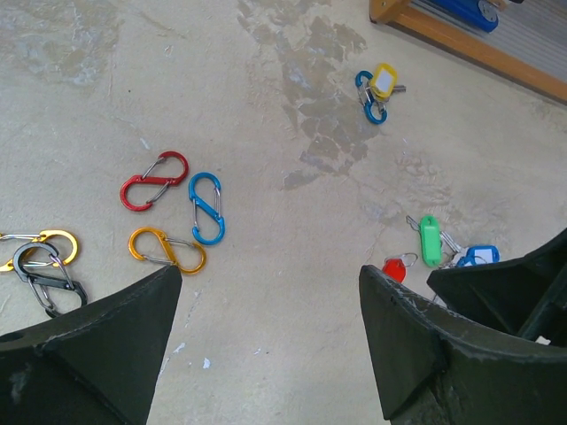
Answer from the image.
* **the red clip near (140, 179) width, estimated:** 2 cm.
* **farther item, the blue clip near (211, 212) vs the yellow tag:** The yellow tag.
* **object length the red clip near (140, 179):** 5 cm.
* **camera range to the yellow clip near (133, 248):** 22 cm.
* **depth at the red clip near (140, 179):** 23 cm.
